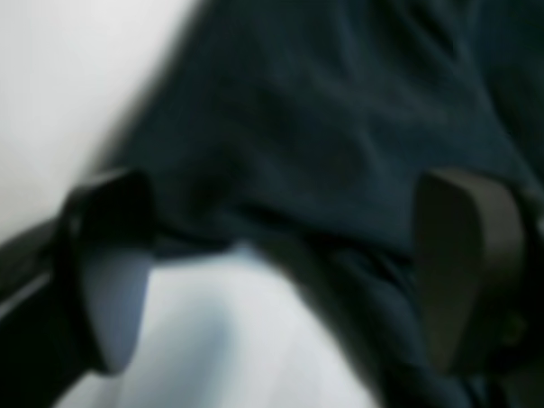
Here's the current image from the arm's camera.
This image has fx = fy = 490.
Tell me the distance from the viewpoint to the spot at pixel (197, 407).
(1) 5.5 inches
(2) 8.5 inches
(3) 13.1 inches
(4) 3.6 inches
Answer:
(1) 5.5 inches
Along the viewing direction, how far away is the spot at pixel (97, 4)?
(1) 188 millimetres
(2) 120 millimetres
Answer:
(2) 120 millimetres
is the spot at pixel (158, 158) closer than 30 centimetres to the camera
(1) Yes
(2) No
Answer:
(1) Yes
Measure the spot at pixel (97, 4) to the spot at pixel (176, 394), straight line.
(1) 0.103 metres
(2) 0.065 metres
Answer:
(1) 0.103 metres
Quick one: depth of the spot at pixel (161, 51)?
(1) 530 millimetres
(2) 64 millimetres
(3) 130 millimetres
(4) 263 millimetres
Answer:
(3) 130 millimetres
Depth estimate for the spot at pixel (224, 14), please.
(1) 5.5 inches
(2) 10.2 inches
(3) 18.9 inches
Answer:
(1) 5.5 inches
